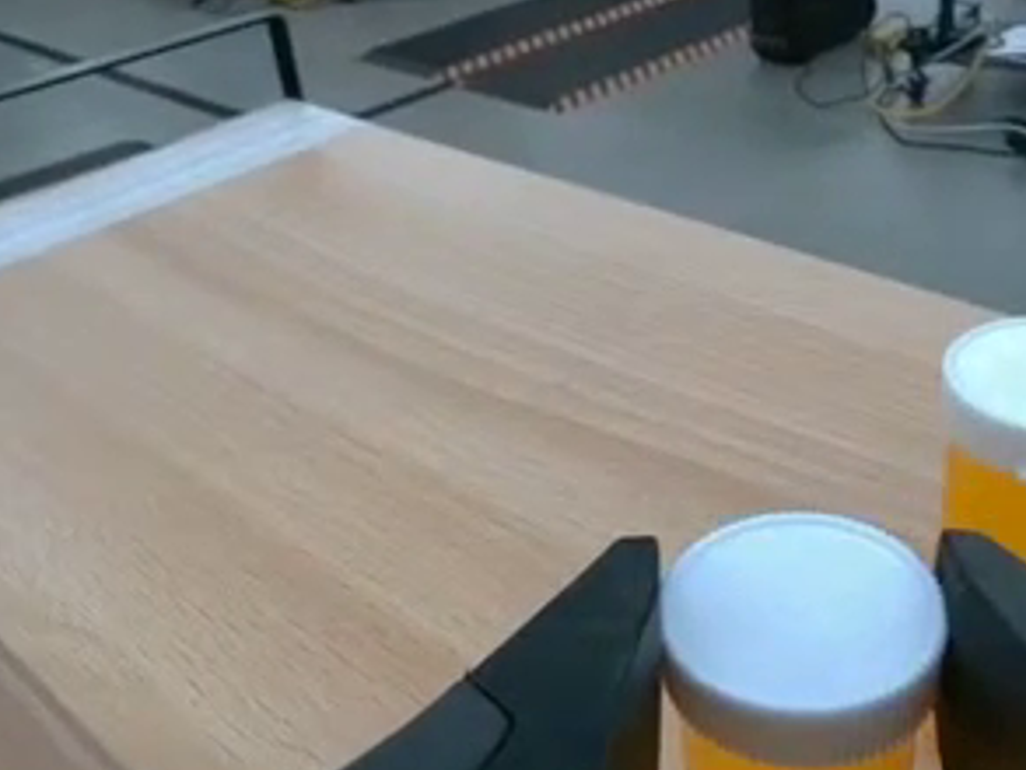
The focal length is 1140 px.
The white cap is approximately 2 cm in width.
The orange medicine bottle appears at a camera distance of 9 cm.
The camera is separated from the white cap by 9 cm.
